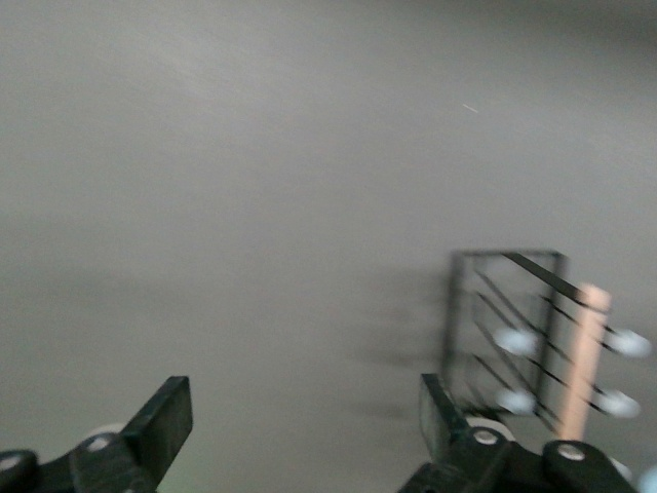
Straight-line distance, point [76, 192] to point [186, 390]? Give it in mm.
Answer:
approximately 451 mm
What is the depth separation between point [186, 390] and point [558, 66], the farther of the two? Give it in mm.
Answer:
approximately 304 mm
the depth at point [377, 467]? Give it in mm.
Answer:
approximately 578 mm
